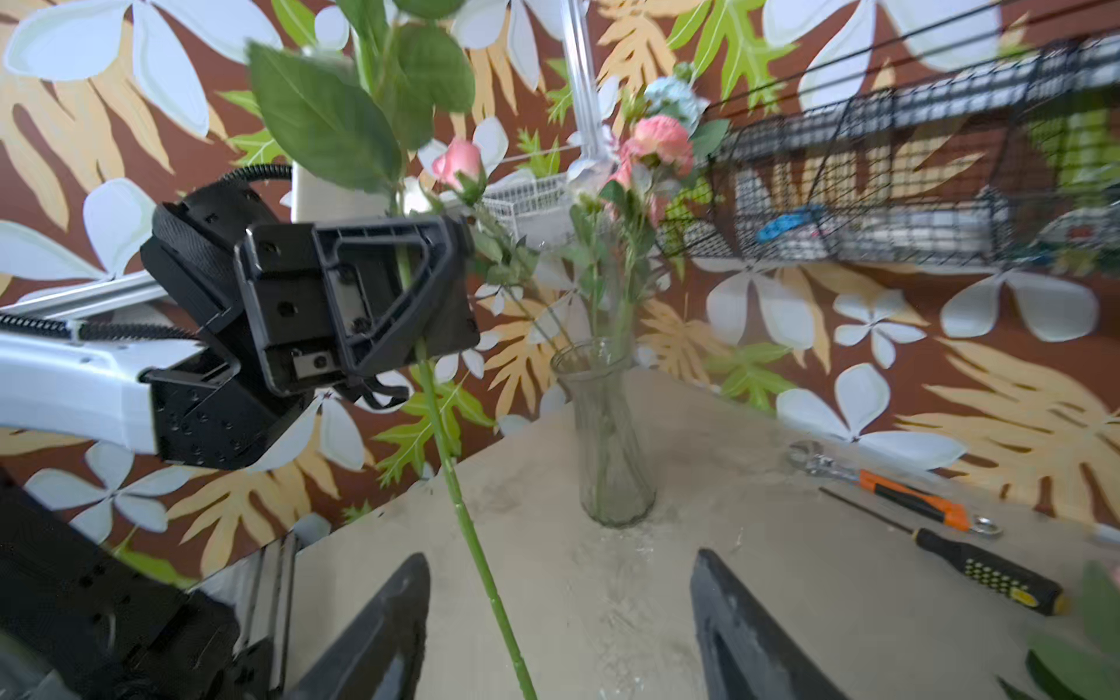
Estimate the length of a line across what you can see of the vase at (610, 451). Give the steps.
Real span ≈ 22.6 cm
Edges: (587, 340), (626, 525)
Span in the image = sqrt((626 - 587)^2 + (525 - 340)^2) = 189 px
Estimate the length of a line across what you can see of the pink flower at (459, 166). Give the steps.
Real span ≈ 5.1 cm
Edges: (444, 184), (477, 147)
Span in the image = sqrt((477 - 444)^2 + (184 - 147)^2) = 50 px
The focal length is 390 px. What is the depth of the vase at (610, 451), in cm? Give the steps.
Depth = focal length * real span / span in the image = 390 * 22.6 / 189 = 46.6 cm
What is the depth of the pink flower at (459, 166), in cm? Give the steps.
Depth = focal length * real span / span in the image = 390 * 5.1 / 50 = 39.8 cm
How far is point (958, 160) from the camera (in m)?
0.378
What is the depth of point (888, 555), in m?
0.397
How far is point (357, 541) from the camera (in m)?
0.603
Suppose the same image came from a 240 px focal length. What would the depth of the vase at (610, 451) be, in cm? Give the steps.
Depth = focal length * real span / span in the image = 240 * 22.6 / 189 = 28.7 cm
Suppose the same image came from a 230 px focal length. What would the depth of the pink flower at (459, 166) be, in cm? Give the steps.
Depth = focal length * real span / span in the image = 230 * 5.1 / 50 = 23.5 cm
